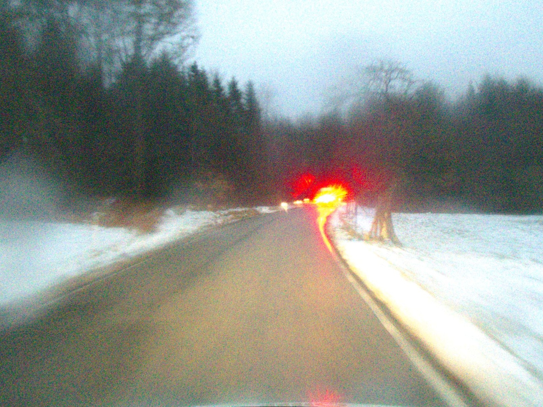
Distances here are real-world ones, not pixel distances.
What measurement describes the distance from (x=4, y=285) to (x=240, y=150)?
209 feet

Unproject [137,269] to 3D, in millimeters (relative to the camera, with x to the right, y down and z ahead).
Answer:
(-3235, 1516, 13259)

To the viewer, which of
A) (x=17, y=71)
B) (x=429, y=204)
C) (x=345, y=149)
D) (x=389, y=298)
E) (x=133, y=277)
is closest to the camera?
(x=389, y=298)

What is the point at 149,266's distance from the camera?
14.0 meters

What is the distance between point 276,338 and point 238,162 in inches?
2766

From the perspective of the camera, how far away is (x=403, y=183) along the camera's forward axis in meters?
22.4

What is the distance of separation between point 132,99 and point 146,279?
51177mm

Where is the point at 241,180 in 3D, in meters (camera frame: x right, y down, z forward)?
(-4.17, -3.07, 76.05)

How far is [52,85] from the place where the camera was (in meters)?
47.5

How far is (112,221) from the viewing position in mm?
33241

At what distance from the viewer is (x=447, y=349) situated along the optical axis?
602 cm

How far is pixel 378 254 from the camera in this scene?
15.1 metres

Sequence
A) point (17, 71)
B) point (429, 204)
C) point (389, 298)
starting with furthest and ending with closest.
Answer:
point (429, 204), point (17, 71), point (389, 298)

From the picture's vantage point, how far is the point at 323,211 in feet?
242

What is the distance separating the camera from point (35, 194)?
153ft

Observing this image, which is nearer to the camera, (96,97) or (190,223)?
(190,223)

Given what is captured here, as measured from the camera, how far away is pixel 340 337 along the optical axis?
630cm

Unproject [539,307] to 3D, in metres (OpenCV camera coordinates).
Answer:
(4.81, 1.77, 9.81)

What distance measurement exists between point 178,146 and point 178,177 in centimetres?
378

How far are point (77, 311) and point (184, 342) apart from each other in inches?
107

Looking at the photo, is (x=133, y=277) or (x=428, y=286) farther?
(x=133, y=277)

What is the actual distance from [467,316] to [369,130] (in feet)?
61.5

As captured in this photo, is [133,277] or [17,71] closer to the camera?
[133,277]
